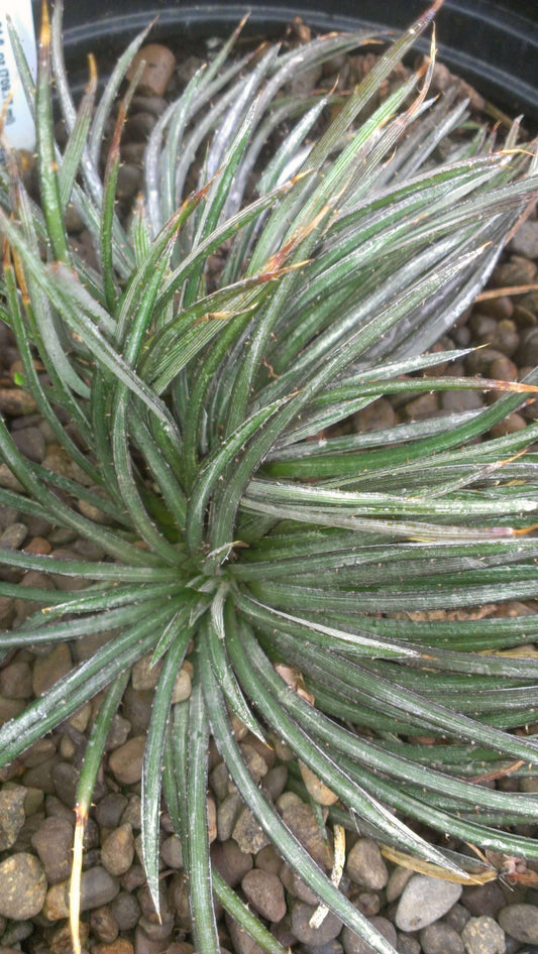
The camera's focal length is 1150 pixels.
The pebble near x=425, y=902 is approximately 1 cm in width.
